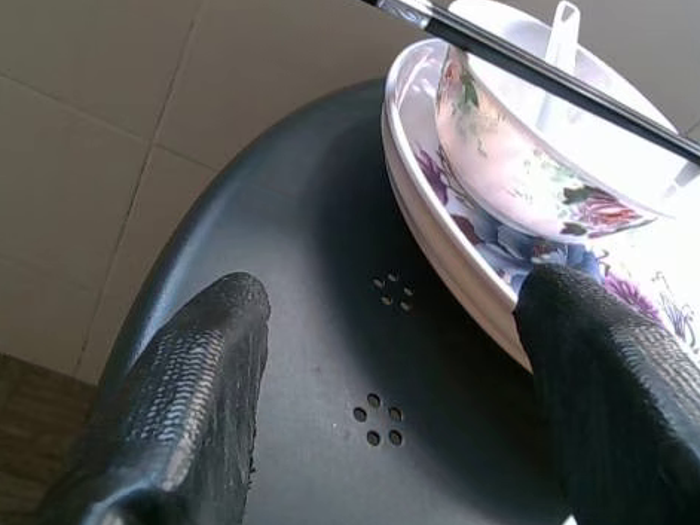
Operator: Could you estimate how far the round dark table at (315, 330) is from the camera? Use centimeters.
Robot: ~18.1cm
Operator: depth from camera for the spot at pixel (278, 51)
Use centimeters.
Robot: ~46.2cm
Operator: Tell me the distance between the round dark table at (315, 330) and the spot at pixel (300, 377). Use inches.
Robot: ~0.7in
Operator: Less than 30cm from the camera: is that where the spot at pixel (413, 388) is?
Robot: yes
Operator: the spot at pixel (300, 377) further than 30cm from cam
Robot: no
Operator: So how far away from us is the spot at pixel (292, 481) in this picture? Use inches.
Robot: ~5.7in
